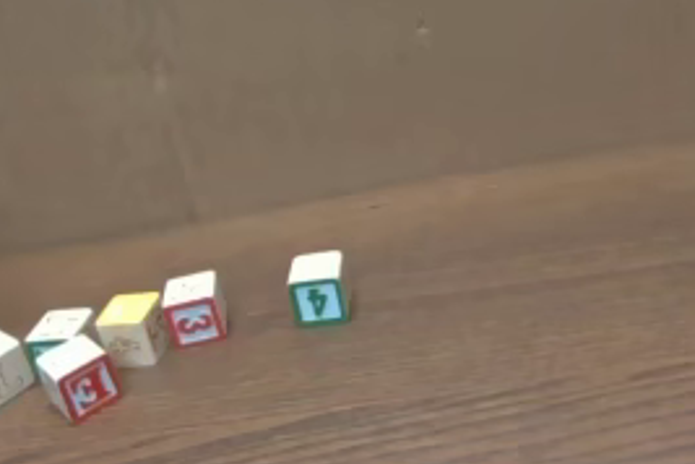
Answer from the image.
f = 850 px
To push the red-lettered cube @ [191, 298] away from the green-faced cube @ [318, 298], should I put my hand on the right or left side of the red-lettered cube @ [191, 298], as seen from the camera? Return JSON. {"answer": "right"}
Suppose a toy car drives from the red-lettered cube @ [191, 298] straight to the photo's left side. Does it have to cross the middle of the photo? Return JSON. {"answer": "no"}
